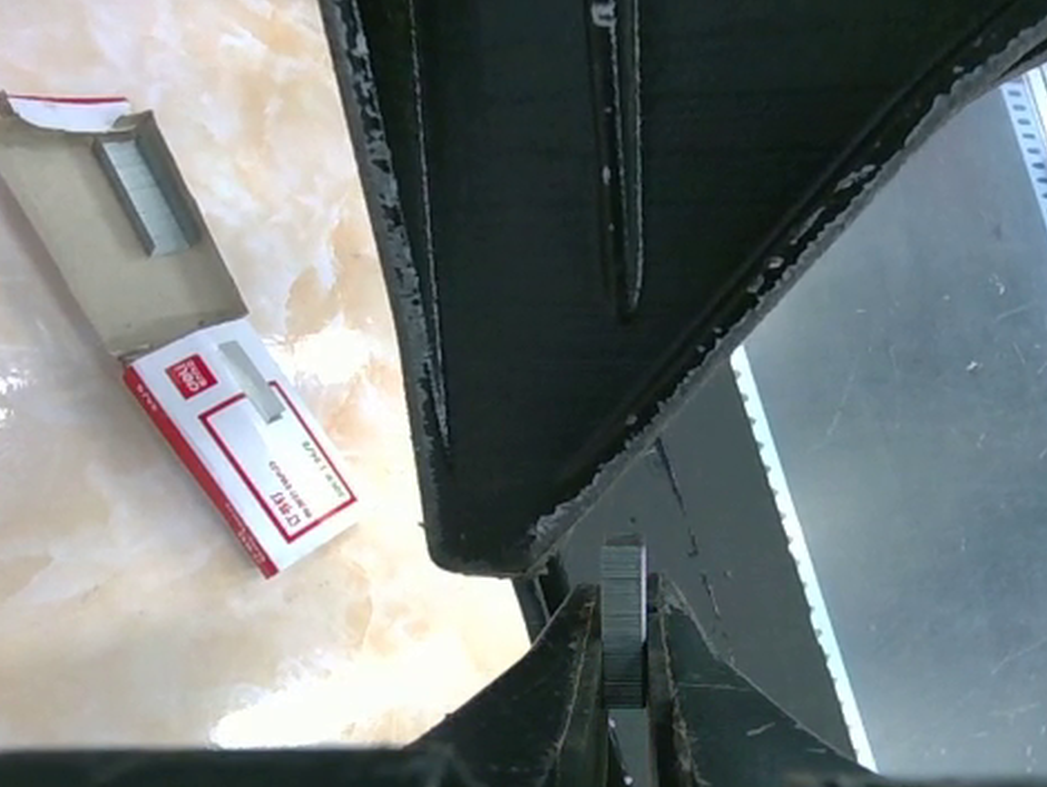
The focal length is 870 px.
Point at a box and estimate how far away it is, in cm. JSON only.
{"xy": [85, 166], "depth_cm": 24.9}
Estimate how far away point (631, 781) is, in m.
0.32
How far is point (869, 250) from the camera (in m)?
0.47
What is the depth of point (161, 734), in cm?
23.2
